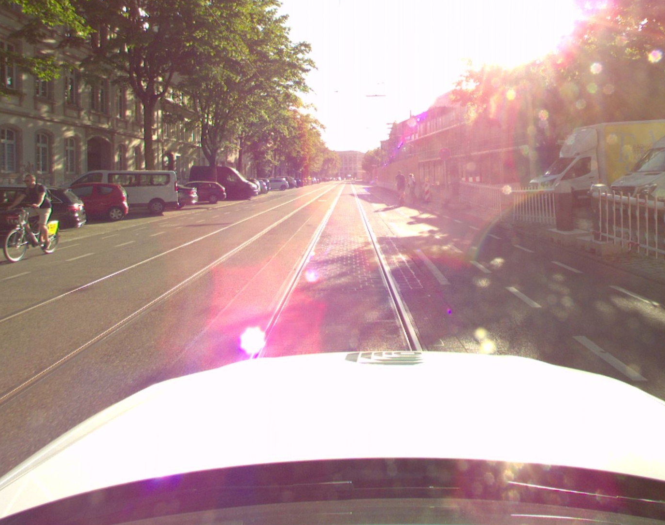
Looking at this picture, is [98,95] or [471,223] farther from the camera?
[98,95]

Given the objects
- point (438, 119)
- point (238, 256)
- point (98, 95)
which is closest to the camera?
point (238, 256)

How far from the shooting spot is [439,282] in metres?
6.92

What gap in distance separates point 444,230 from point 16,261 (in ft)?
32.9

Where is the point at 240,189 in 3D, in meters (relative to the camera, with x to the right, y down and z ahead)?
(-7.04, -5.73, 37.24)

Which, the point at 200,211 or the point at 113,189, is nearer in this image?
the point at 113,189

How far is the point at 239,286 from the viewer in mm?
6977

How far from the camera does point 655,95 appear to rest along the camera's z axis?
76.3 ft

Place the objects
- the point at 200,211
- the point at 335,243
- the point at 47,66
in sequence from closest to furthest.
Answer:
the point at 335,243 < the point at 47,66 < the point at 200,211

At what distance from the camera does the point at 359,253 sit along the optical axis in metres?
9.59

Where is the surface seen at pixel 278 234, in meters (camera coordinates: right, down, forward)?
(-1.40, -0.76, 12.82)

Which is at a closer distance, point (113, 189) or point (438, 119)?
point (113, 189)

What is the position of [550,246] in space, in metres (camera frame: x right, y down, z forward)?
(4.89, -0.34, 10.16)

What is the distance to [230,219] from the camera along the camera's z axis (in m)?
18.0

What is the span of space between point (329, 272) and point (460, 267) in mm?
2202

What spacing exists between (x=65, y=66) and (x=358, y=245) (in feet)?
34.0

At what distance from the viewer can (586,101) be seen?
21.6m

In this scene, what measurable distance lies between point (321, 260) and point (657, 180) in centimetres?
972

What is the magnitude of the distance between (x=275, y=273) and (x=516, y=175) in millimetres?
20518

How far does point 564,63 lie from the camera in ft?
43.3

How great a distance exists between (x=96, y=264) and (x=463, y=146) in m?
39.5

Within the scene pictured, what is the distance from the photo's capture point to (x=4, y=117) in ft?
67.3

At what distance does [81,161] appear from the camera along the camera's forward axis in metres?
26.3
